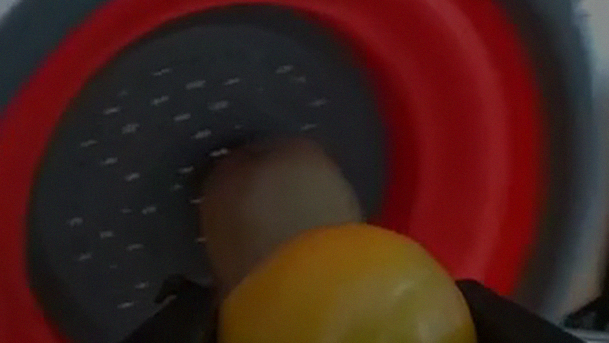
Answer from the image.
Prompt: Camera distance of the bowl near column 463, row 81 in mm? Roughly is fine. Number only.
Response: 193

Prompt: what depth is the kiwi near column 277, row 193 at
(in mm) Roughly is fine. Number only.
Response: 176

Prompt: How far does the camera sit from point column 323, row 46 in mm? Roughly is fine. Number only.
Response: 208

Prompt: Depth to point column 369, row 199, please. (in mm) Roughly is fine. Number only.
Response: 237

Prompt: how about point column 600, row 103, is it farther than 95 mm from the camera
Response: Yes

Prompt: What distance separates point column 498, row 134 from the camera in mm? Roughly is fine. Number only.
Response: 201

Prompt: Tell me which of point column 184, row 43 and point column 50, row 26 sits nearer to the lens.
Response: point column 50, row 26

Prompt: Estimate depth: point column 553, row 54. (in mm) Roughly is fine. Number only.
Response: 172

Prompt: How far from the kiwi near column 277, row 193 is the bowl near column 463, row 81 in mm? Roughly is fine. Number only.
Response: 70

